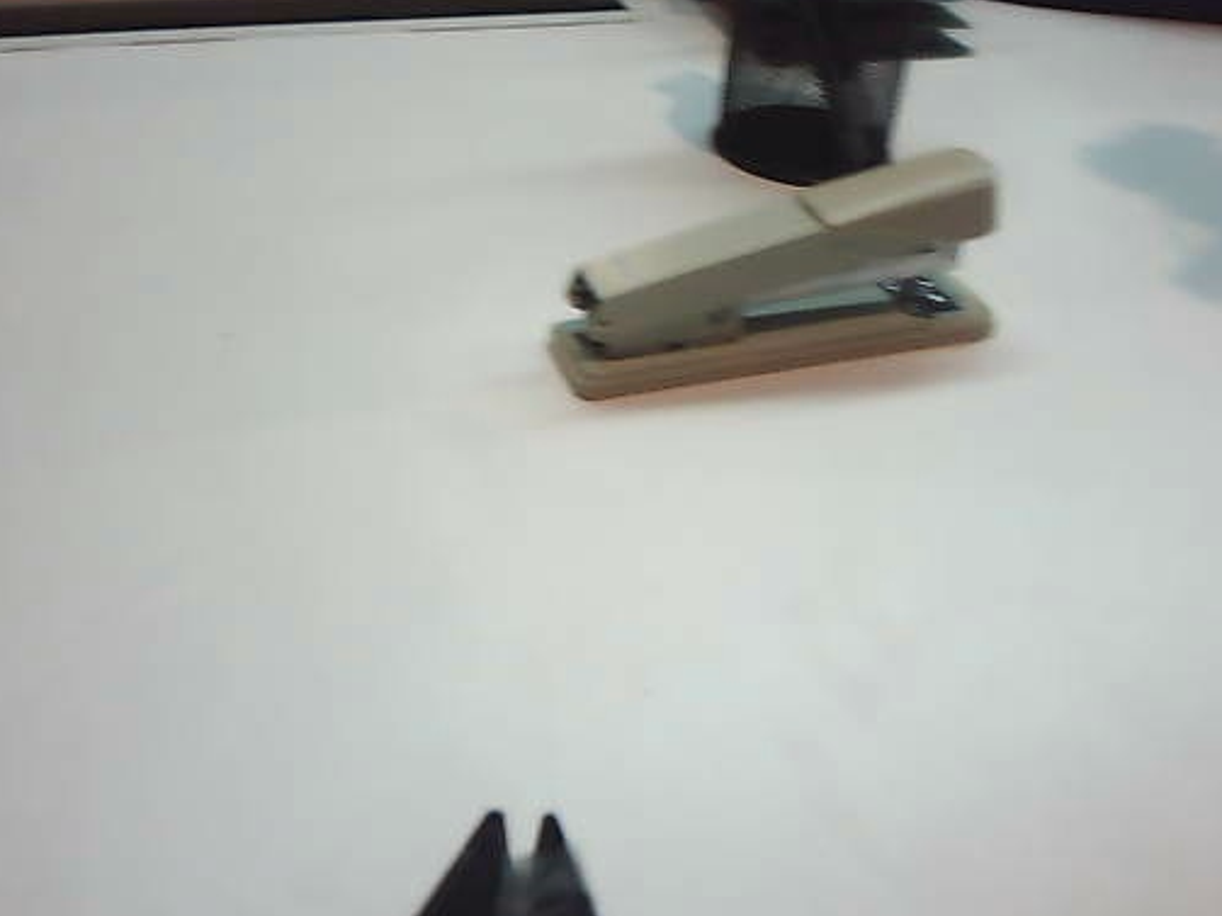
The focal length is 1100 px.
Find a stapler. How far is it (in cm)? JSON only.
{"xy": [824, 275], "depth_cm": 35.8}
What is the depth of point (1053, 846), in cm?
23.6
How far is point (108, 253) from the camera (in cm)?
39.6
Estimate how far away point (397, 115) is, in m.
0.51
